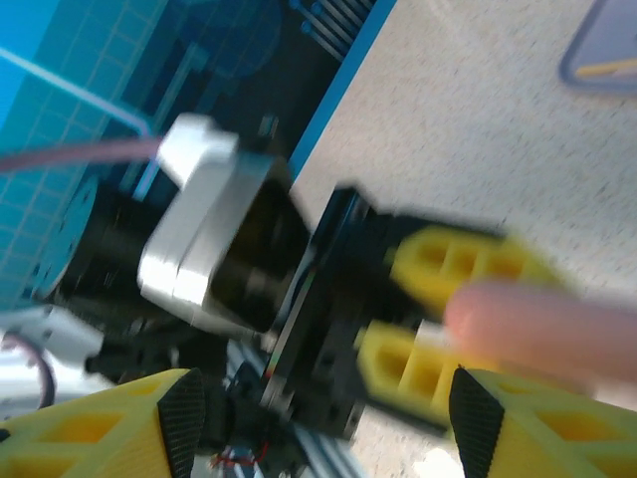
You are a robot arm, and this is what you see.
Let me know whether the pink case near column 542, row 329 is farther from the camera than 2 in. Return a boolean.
True

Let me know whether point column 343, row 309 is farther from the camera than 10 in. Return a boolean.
False

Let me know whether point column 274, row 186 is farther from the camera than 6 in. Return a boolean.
False

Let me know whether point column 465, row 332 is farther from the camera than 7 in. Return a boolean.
False

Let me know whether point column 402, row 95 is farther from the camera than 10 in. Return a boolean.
True

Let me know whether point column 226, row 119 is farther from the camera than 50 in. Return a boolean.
False

